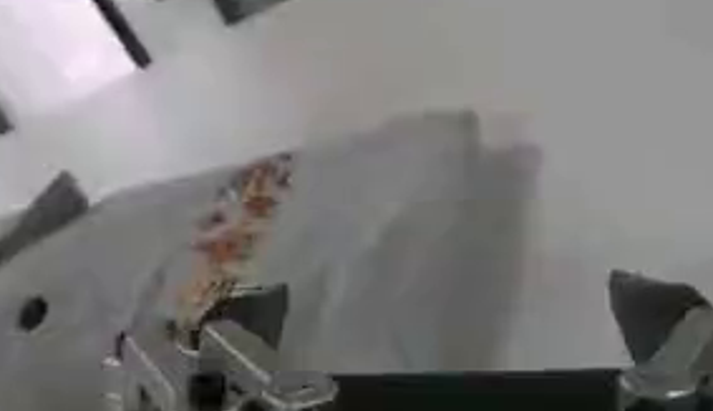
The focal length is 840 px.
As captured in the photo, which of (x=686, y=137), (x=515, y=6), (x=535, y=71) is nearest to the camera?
(x=686, y=137)

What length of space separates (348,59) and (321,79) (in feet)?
0.068

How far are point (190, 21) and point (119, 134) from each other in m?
1.226

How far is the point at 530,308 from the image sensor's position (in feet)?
0.909

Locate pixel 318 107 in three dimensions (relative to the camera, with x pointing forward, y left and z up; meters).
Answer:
(0.466, 0.020, 0.055)

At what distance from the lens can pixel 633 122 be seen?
324 mm

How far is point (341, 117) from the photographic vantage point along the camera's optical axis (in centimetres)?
44.6

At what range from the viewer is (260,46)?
584mm

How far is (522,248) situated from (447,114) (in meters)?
0.103

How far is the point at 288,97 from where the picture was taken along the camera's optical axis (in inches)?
19.63

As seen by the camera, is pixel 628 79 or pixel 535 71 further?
pixel 535 71

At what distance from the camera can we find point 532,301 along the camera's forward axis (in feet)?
0.915

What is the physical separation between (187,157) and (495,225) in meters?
0.236

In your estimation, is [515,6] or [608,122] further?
[515,6]

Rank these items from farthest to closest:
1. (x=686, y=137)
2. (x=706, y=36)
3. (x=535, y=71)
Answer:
(x=535, y=71) > (x=706, y=36) > (x=686, y=137)

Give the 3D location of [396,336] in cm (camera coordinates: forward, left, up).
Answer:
(28.8, -1.4, -4.4)

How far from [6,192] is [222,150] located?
7.43 inches

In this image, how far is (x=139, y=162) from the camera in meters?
0.519

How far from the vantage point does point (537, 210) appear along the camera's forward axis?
0.312m

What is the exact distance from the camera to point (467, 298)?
0.966 ft

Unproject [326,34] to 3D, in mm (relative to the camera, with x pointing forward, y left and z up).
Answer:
(547, 19, 113)

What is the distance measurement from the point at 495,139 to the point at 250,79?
9.11 inches
